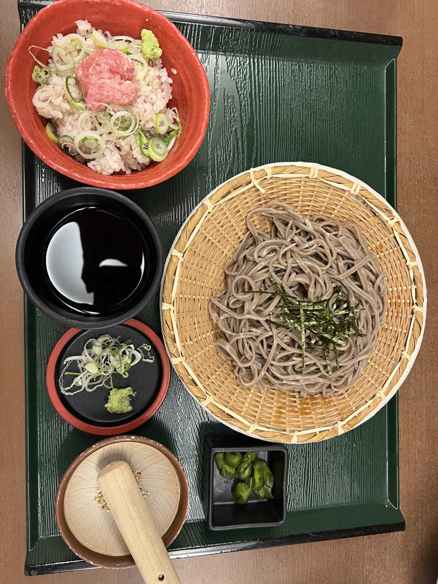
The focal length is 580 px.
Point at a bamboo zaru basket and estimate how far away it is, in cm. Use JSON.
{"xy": [208, 279], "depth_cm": 48.4}
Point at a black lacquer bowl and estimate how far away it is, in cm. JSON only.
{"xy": [92, 258], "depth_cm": 44.6}
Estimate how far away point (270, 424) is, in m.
0.475
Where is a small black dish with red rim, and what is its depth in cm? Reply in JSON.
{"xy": [96, 399], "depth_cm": 47.2}
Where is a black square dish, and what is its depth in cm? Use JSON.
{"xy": [223, 487], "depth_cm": 50.6}
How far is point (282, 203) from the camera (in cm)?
48.3
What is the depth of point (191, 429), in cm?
50.1
